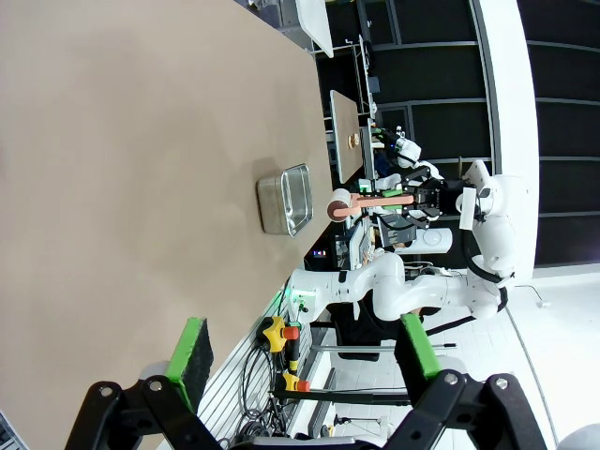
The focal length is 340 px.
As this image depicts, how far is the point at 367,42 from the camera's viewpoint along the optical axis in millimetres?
4187

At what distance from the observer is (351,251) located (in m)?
2.274

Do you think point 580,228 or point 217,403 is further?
point 580,228

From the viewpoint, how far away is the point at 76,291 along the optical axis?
25.0cm

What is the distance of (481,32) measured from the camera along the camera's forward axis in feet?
11.314

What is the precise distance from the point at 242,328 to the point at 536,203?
14.897 feet

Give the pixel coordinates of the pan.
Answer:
[284,199]

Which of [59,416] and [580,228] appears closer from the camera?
[59,416]

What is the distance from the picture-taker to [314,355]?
1377 mm

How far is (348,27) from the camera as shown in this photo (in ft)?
14.206

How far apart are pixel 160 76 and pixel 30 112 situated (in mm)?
193

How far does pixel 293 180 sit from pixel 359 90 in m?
4.196

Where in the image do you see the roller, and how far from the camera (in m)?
[349,202], 0.647 m

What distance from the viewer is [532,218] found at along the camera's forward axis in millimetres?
3762

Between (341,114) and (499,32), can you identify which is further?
(499,32)

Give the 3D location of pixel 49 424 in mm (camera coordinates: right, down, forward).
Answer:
(-207, 161, 194)

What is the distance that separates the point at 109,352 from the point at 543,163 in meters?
4.883

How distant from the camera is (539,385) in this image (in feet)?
7.006

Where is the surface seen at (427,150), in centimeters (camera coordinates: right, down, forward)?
(175.5, -109.9, 436.1)
